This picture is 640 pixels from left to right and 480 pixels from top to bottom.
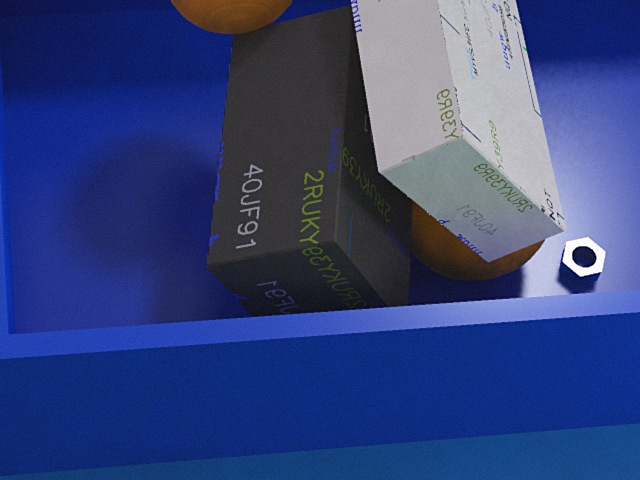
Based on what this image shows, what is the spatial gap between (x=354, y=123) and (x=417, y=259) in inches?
4.80

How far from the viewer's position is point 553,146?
928 mm

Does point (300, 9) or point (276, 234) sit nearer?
point (276, 234)

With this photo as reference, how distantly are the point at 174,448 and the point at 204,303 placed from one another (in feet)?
0.267

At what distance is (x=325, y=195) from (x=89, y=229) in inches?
6.52

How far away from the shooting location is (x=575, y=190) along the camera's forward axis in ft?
3.006

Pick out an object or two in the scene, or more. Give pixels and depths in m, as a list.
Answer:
- nut [585, 251]: 0.894 m

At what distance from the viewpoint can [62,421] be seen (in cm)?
77.3

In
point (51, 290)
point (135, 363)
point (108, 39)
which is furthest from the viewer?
point (108, 39)

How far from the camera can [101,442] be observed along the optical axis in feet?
2.619

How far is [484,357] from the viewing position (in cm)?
77.1

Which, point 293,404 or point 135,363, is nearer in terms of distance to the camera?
point 135,363

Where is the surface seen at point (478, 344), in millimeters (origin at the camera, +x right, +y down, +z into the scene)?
(66, 43, 759)

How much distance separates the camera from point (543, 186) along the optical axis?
786 millimetres

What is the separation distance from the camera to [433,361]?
0.768 m

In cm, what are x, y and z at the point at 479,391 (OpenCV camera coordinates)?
(7.0, 6.6, 80.2)

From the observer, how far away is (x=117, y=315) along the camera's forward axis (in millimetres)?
858

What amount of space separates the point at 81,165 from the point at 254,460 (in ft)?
0.572
